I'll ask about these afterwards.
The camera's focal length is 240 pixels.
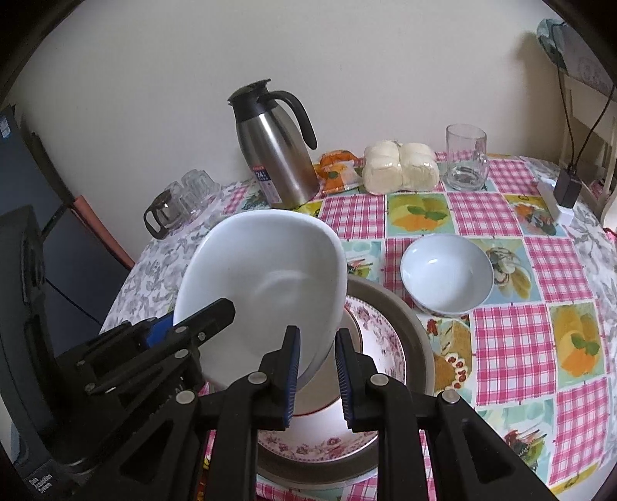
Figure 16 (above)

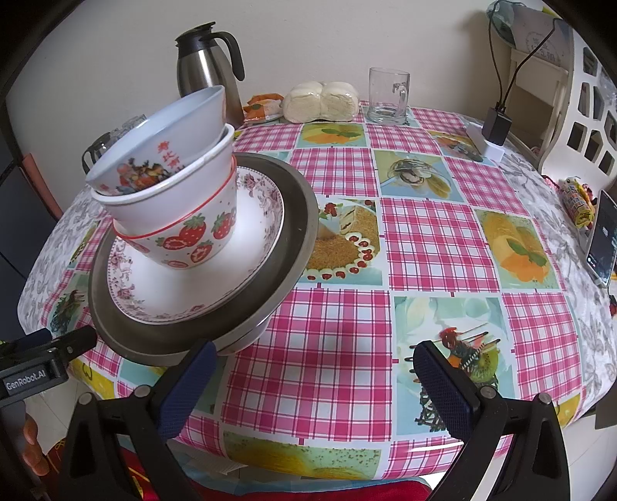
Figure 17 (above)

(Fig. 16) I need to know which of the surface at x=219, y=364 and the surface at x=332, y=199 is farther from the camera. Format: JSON {"result": "surface at x=332, y=199"}
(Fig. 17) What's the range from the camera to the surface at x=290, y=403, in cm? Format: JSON {"result_cm": 14.9}
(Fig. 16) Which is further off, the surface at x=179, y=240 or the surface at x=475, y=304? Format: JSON {"result": "surface at x=179, y=240"}
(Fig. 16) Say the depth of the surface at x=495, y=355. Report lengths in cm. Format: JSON {"result_cm": 20.2}
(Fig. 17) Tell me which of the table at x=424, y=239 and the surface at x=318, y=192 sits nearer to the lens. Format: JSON {"result": "table at x=424, y=239"}
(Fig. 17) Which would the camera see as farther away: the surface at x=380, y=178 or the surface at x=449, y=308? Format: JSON {"result": "surface at x=380, y=178"}
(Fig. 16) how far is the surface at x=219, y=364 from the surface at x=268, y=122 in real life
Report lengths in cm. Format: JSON {"result_cm": 40.8}
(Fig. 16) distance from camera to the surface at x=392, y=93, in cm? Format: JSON {"result_cm": 40.8}
